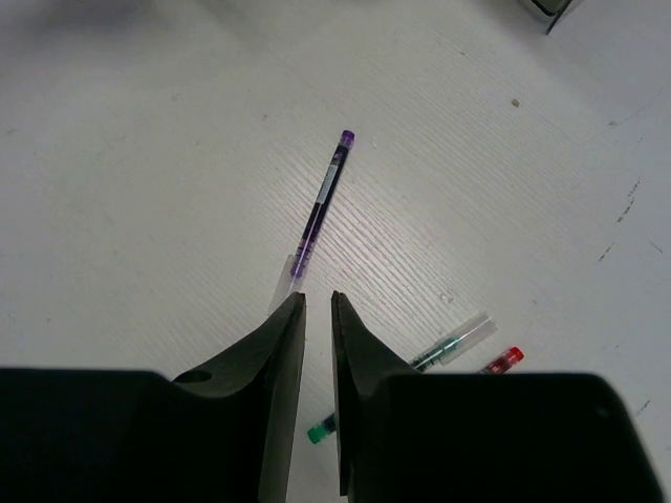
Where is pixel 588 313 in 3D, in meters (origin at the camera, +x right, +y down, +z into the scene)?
(0.173, 0.038, 0.278)

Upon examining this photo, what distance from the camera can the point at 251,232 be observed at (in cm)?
28.8

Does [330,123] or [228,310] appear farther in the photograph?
[330,123]

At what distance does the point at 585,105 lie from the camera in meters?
0.31

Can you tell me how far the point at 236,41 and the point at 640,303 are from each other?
1.149 ft

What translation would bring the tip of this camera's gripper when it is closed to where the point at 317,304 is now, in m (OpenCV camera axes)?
(-0.006, 0.015, 0.130)

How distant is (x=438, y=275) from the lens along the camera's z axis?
283 mm

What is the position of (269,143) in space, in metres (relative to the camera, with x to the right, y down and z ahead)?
(-0.048, -0.084, 0.300)

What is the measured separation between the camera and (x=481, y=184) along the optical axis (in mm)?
294

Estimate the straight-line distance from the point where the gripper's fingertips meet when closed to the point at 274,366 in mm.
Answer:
66

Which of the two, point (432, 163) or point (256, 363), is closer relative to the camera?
point (256, 363)

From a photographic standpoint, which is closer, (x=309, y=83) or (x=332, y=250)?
(x=332, y=250)

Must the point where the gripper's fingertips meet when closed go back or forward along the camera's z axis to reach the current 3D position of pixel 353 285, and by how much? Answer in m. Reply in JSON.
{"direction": "forward", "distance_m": 0.132}

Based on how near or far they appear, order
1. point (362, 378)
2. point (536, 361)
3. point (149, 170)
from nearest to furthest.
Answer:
point (362, 378), point (536, 361), point (149, 170)

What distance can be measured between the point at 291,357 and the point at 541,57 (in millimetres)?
322

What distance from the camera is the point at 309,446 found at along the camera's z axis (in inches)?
10.37

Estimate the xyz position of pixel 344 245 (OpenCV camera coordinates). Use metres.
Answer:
(0.006, -0.008, 0.286)

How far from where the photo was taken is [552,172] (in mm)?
296

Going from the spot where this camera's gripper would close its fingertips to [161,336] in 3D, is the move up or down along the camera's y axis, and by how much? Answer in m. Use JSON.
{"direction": "down", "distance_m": 0.037}

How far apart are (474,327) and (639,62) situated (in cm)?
24.5

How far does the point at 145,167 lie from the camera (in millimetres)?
297

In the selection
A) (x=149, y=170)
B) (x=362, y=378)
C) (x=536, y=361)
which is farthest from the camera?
(x=149, y=170)

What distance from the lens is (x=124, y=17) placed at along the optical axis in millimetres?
318

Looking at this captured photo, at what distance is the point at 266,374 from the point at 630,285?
29.8 cm

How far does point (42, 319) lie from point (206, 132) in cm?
17.2

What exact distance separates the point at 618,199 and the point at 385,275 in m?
0.18

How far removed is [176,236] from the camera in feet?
0.94
